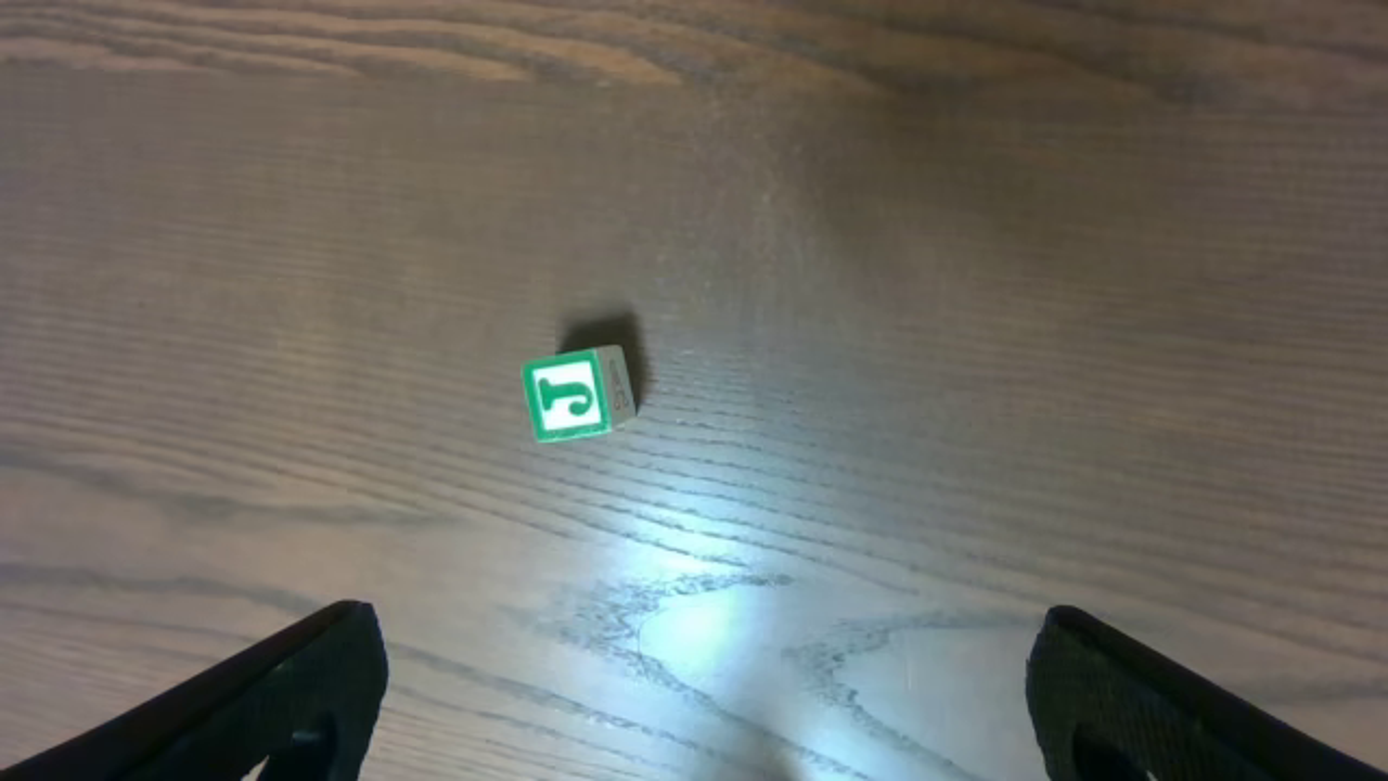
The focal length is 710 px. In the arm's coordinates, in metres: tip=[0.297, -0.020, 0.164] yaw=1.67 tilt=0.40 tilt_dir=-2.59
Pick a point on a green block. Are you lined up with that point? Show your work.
Green block: at (580, 402)
Where the gripper would land: (780, 438)
Error right in the image ≈ -0.068 m
Error up in the image ≈ 0.015 m
Image right, in the arm's axes = (cos(yaw), sin(yaw)) = (cos(1.67), sin(1.67)) = (-0.099, 0.995)
Image up, in the arm's axes = (-sin(yaw), cos(yaw)) = (-0.995, -0.099)
Move = error right × image right + error up × image up = -0.068 × (-0.099, 0.995) + 0.015 × (-0.995, -0.099) = (-0.008, -0.069) m
New position = tip + move = (0.297, -0.020) + (-0.008, -0.069) = (0.289, -0.089) m
Distance to move = √((-0.008)² + (-0.069)²) = 0.069 m
Lined up (within 0.02 m)? 0.069 ≥ 0.02, so no
